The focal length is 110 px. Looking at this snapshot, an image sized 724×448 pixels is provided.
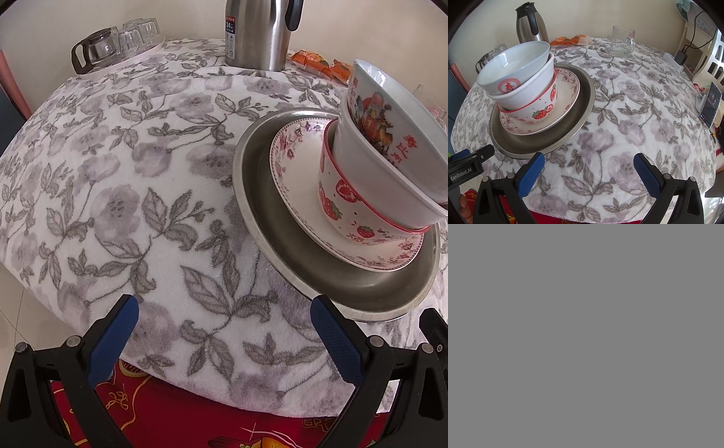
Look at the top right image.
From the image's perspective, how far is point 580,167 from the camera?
0.166 meters

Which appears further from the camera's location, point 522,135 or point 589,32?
point 589,32

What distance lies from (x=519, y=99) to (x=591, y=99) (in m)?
0.103

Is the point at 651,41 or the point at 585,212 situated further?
the point at 651,41

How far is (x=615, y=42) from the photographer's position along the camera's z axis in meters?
0.315

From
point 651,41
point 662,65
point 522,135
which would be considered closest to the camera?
point 522,135

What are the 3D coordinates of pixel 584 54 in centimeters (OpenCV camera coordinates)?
(-0.9, -21.4, 35.4)

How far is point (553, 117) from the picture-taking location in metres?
0.175

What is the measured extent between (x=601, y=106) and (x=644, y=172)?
169 millimetres

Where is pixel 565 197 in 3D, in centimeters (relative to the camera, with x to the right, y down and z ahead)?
(-3.7, 14.5, 13.6)

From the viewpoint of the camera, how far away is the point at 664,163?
154mm

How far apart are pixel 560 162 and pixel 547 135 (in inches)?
2.16

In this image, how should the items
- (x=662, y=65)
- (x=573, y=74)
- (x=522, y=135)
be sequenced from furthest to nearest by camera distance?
1. (x=662, y=65)
2. (x=573, y=74)
3. (x=522, y=135)

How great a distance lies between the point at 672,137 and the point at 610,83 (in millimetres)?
205

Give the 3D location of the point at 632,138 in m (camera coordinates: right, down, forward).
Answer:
(0.090, 0.050, 0.188)

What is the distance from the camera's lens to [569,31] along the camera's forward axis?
471mm

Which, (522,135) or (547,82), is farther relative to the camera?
(522,135)

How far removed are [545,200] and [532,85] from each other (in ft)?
0.615

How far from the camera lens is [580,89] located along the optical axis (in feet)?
0.635

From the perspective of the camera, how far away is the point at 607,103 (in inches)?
9.20

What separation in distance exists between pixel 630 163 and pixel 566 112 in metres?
0.142

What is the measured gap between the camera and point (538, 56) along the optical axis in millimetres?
137

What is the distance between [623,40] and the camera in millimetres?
285
